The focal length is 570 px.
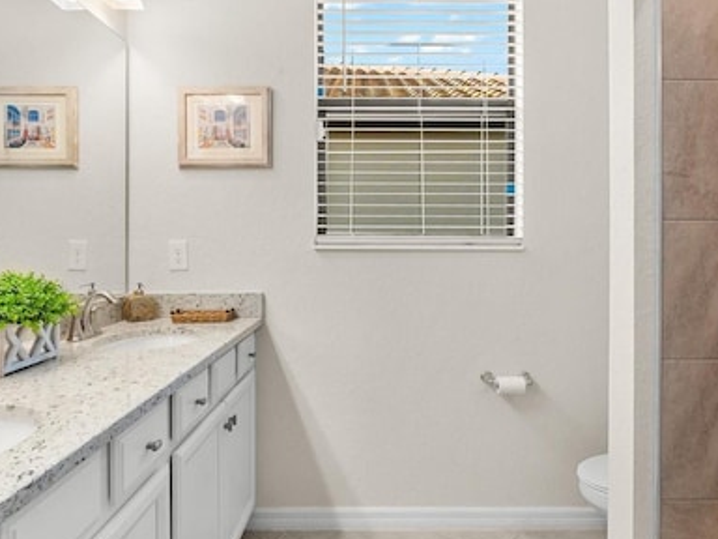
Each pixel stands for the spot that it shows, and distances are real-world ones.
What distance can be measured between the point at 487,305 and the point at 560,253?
1.24 feet

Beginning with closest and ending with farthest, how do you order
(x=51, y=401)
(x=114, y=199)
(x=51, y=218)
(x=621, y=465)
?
(x=51, y=401), (x=621, y=465), (x=51, y=218), (x=114, y=199)

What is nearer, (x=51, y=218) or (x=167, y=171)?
(x=51, y=218)

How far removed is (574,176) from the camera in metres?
2.39

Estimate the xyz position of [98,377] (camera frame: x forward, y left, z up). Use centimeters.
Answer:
(140, 64, -26)

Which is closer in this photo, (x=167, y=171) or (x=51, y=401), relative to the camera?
(x=51, y=401)

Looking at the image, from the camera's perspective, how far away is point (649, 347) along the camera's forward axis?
1.34m

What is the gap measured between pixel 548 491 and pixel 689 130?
1707mm

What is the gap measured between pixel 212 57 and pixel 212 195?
58 cm

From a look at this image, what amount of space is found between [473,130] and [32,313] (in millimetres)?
1784

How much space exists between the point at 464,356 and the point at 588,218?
78 centimetres

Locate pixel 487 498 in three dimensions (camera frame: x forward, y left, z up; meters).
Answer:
(2.47, -0.53, -0.95)

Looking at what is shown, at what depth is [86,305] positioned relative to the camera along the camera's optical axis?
2019mm

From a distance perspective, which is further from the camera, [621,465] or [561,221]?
[561,221]

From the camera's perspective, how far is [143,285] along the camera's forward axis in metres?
2.40

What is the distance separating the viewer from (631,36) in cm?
131

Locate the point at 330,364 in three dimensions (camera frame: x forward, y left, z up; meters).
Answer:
(2.43, 0.12, -0.39)

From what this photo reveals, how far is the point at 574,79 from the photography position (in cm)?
236

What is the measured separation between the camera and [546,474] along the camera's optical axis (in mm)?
2475

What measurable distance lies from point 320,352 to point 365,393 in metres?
0.26

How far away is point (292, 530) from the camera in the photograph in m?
2.44

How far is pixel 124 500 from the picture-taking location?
119 centimetres

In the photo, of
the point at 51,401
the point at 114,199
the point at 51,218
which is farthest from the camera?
the point at 114,199
